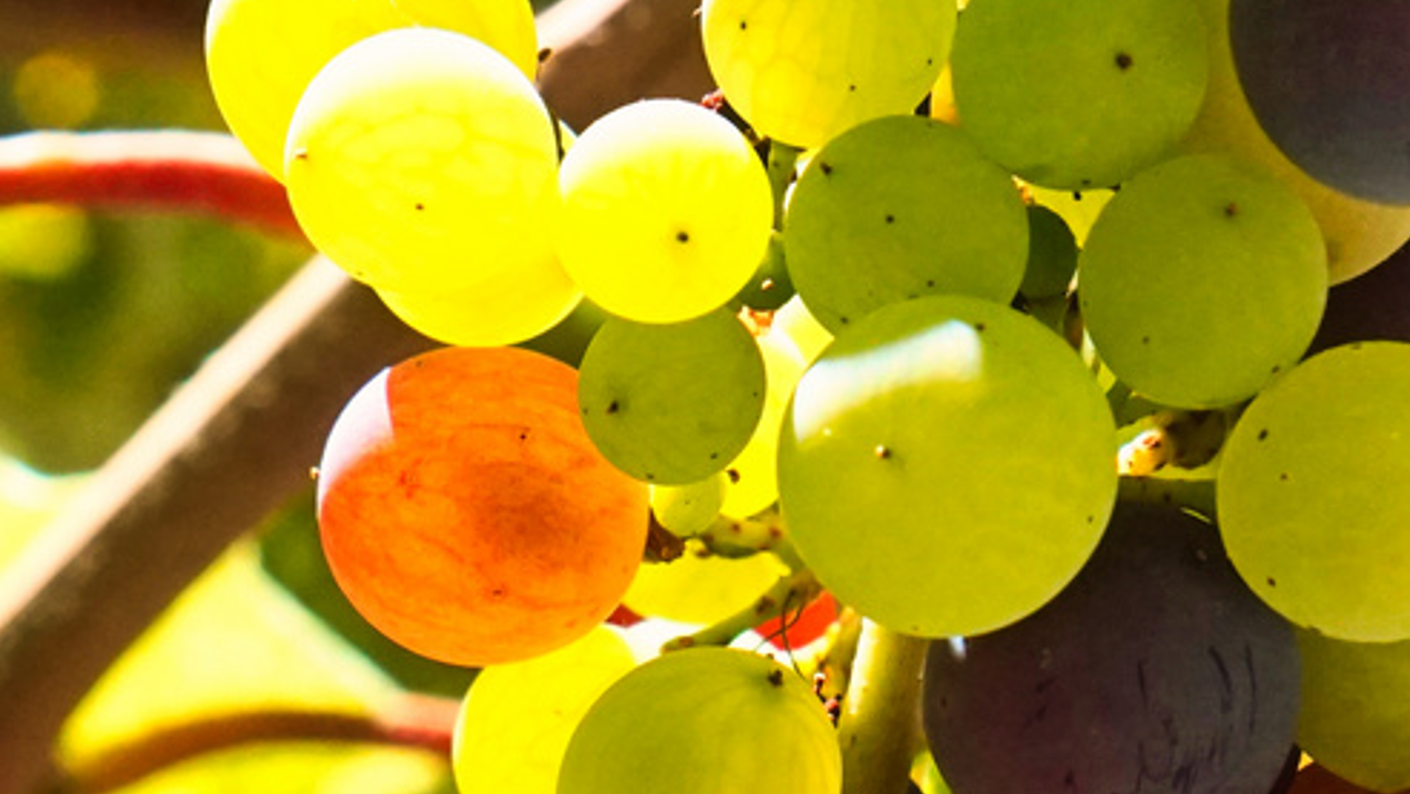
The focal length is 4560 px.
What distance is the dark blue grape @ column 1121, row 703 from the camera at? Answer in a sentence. The depth of the dark blue grape @ column 1121, row 703 is 0.175 meters.
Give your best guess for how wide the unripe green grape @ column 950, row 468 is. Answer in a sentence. The true width of the unripe green grape @ column 950, row 468 is 0.013 meters.
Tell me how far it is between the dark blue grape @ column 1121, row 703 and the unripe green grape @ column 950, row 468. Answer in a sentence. As the crow flies, the dark blue grape @ column 1121, row 703 to the unripe green grape @ column 950, row 468 is 0.013 meters.
